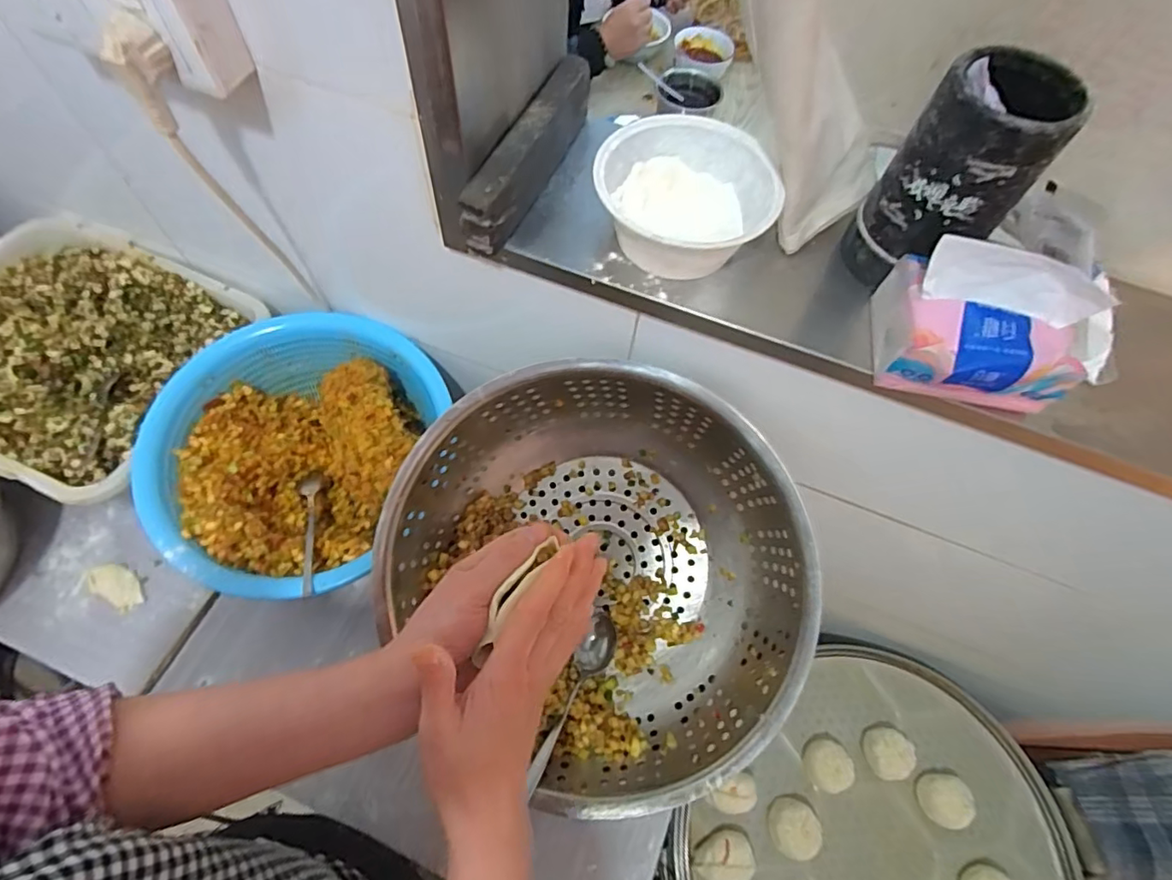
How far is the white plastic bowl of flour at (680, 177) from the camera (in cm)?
45.8
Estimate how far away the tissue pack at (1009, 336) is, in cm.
40.2
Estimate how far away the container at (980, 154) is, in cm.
41.5
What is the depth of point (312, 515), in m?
0.61
